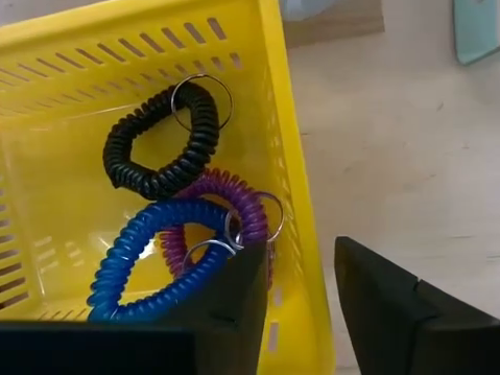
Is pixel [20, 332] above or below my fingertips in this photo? below
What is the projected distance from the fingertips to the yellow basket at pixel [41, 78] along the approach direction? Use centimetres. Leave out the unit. 2.9
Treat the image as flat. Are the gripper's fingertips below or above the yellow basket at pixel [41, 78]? below
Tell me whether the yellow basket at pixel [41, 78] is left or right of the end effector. left
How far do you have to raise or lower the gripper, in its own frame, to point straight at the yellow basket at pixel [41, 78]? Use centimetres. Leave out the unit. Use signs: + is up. 5.2
